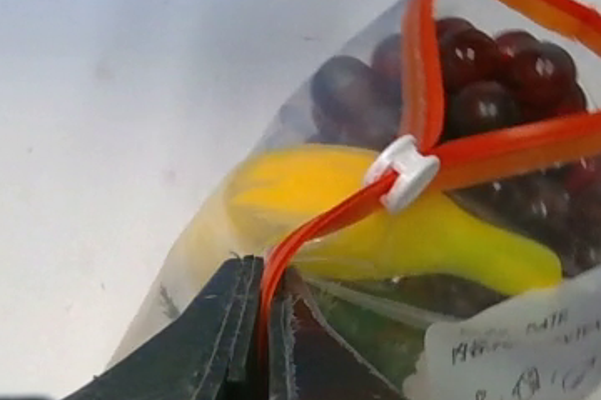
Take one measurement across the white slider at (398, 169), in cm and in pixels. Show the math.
True span: about 1.2 cm
Endpoints: (381, 152), (422, 194)
Apparent span = sqrt((422 - 381)^2 + (194 - 152)^2) = 59 px
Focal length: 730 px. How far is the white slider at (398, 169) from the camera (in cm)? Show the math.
Distance from the camera = focal length * true span / apparent span = 730 * 1.2 / 59 = 14.8 cm
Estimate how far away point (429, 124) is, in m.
0.155
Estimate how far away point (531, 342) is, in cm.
18.0
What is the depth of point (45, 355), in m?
0.375
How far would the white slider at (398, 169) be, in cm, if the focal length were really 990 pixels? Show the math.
Distance from the camera = focal length * true span / apparent span = 990 * 1.2 / 59 = 20.1 cm
